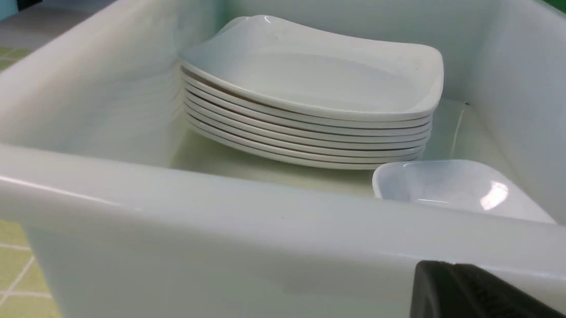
<question>Tell me the distance from the camera to pixel (169, 76).</question>
<answer>40 cm</answer>
<question>Is pixel (330, 205) nearer the camera than pixel (329, 27), or is it the reverse?</question>
<answer>Pixel (330, 205)</answer>
<question>Find the distance between pixel (114, 271) and the camera.</question>
<answer>20 cm</answer>
<question>Camera-wise, pixel (426, 185) or pixel (211, 56), which is closer?</question>
<answer>Pixel (426, 185)</answer>
<question>If you measured straight from pixel (329, 27) to pixel (169, 76) with a ruler, what would you get?</question>
<answer>27 cm</answer>
<question>distance camera pixel (74, 190)</question>
<answer>15 cm</answer>
<question>Taking depth into account, what's the distance between pixel (330, 205) and pixel (426, 185)?</question>
<answer>24 cm</answer>
